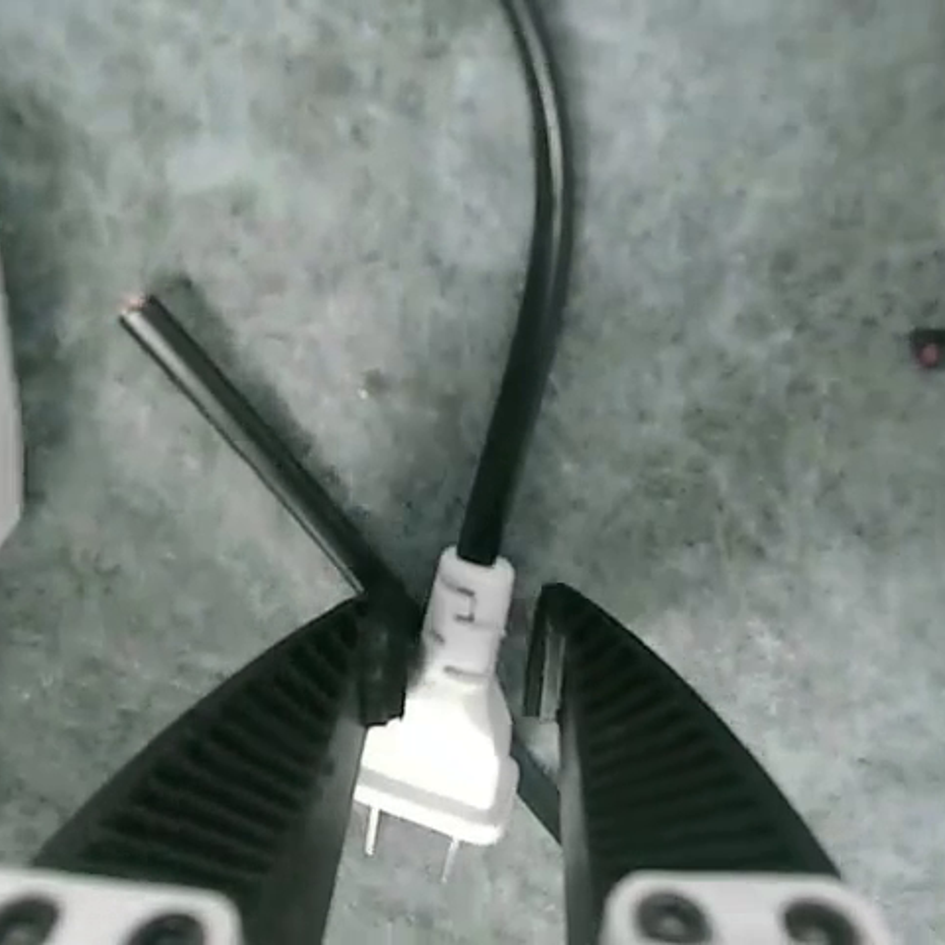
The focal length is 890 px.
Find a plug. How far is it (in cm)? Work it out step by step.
Position in the image: (438, 768)
Edge pixels: (428, 827), (481, 565)
Span in the image = √((481 − 428)² + (827 − 565)²) = 267 px
True span ≈ 4.1 cm
Distance = focal length × true span ÷ span in the image = 890 × 4.1 ÷ 267 = 13.7 cm
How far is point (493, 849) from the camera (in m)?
0.16
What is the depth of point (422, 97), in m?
0.11
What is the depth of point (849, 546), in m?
0.13
